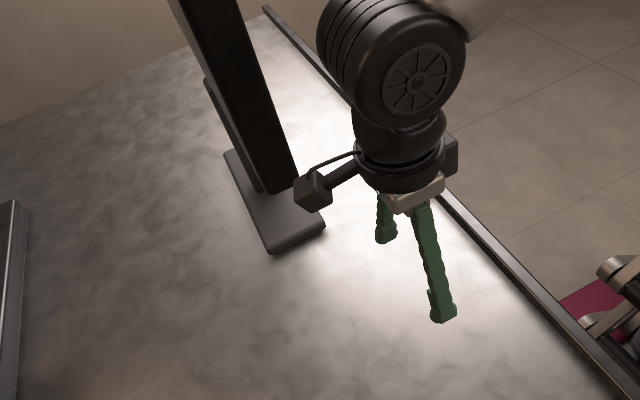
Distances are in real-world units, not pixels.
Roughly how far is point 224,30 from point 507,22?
8.553ft

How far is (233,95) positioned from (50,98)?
2.340 m

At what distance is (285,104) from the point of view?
1.118m

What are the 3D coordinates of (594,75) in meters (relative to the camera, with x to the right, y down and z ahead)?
(1.294, -0.587, 2.090)

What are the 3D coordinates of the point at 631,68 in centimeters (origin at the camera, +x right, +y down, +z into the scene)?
(145.2, -61.3, 206.7)

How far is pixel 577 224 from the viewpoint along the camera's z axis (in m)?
1.597

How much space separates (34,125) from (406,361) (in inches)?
50.42

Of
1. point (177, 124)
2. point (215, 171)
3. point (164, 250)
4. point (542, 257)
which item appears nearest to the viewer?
point (164, 250)

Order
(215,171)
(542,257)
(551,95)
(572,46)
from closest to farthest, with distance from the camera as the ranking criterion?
(215,171) < (542,257) < (551,95) < (572,46)

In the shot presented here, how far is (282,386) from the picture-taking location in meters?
0.652

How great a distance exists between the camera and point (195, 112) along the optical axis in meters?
1.184

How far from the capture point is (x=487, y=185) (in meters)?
1.800

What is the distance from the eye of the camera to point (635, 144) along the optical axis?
5.824ft

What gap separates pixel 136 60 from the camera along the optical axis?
2347mm

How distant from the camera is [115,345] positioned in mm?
760

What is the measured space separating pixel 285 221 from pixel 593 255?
3.982ft

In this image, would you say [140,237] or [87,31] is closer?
[140,237]

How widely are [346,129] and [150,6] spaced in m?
1.711

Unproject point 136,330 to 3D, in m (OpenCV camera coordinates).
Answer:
(-0.319, 0.227, 0.771)

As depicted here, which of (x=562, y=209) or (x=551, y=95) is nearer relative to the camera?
(x=562, y=209)

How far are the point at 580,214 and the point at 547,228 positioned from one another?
0.135 metres

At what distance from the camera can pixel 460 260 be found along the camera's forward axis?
2.376 ft

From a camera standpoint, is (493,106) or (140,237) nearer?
(140,237)
